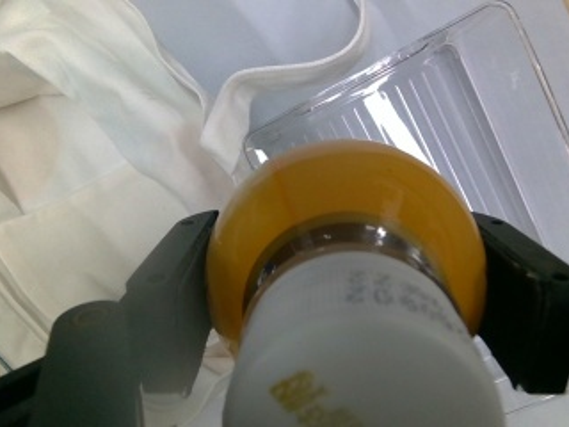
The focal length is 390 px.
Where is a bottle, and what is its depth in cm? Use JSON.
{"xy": [345, 267], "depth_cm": 6.3}
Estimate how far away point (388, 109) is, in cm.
27.9
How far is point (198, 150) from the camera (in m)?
0.228
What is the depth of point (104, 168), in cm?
29.9
